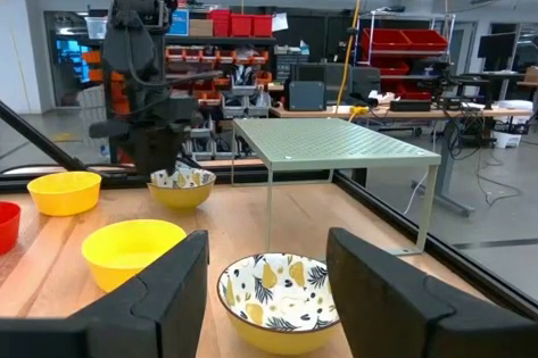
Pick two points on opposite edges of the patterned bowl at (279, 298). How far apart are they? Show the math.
Actual size ≈ 9.9 cm
Opposite edges: (265, 254), (291, 355)
Apparent size = sqrt((291 - 265)^2 + (355 - 254)^2) = 104 px
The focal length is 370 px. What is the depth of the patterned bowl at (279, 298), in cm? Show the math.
Distance = focal length * actual size / apparent size = 370 * 9.9 / 104 = 35.2 cm
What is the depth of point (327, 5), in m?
4.437
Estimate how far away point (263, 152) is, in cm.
46.7
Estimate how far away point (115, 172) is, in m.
0.771
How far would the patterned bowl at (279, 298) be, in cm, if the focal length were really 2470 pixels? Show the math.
Distance = focal length * actual size / apparent size = 2470 * 9.9 / 104 = 235.1 cm
